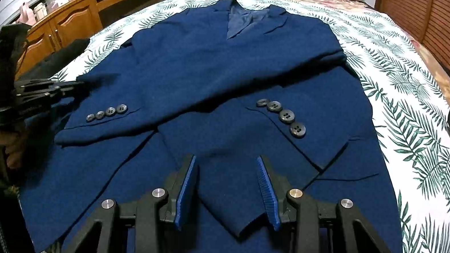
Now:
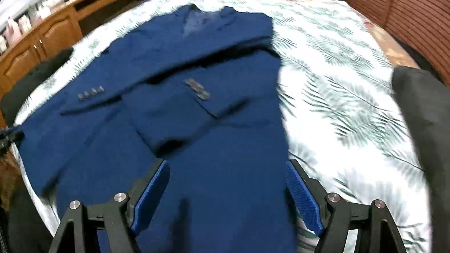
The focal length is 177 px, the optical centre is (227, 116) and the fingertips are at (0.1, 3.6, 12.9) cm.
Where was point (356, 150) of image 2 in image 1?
[431, 197]
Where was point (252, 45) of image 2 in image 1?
[331, 59]
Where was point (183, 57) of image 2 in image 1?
[248, 68]
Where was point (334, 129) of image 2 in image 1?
[416, 173]
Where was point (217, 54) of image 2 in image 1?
[296, 69]
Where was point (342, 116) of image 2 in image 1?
[420, 157]
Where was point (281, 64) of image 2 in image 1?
[363, 88]
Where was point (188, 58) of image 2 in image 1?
[257, 71]
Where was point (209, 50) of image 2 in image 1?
[283, 61]
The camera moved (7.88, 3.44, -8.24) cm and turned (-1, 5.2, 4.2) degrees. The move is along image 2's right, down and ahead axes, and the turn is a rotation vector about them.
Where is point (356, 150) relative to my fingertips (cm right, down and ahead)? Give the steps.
In image 1: (431, 197)
Lens distortion: too large to triangulate
Estimated depth ≈ 18.5 cm
Right of the camera ≈ 16.9 cm
Down from the camera ≈ 4.5 cm
Offset = (right, down, depth) − fingertips = (16.9, 4.5, 18.5) − (0.1, 3.6, 12.9) = (16.8, 0.9, 5.6) cm
Between the fingers? no
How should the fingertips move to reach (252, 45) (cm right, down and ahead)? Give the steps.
In image 1: (331, 59)
Lens distortion: too large to triangulate
Estimated depth ≈ 32.8 cm
Right of the camera ≈ 4.8 cm
Down from the camera ≈ -14.0 cm
Offset = (right, down, depth) − fingertips = (4.8, -14.0, 32.8) − (0.1, 3.6, 12.9) = (4.7, -17.6, 19.9) cm
Between the fingers? no
